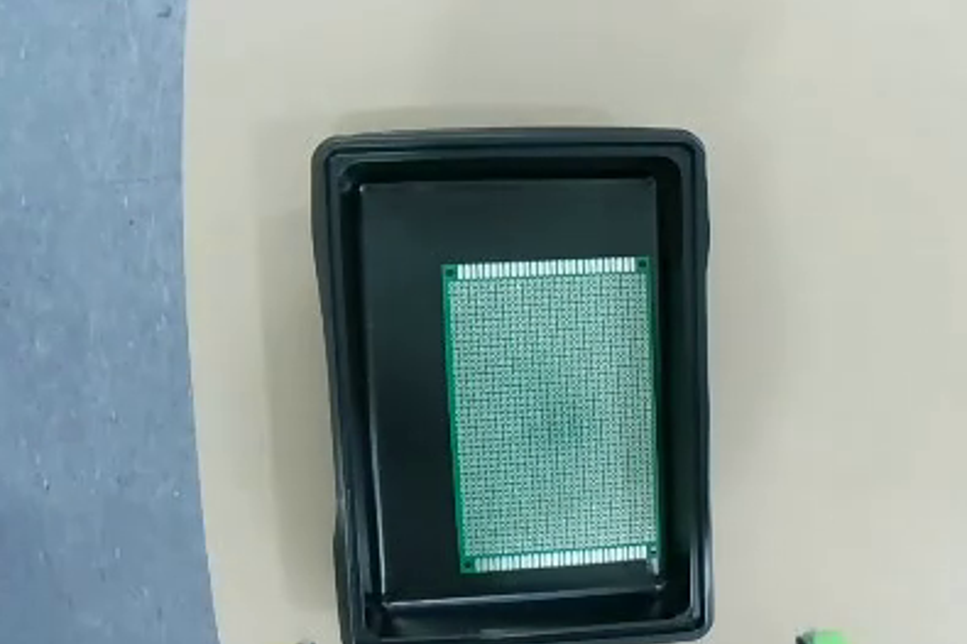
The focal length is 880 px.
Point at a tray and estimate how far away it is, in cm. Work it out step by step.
Location: (400, 410)
Edge pixels: (332, 399), (707, 383)
Apparent span = sqrt((707 - 332)^2 + (399 - 383)^2) = 375 px
True span: about 13.2 cm
Depth = focal length * true span / apparent span = 880 * 13.2 / 375 = 31.0 cm
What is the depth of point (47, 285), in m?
1.11
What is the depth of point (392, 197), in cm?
32.2
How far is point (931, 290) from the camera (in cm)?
35.8
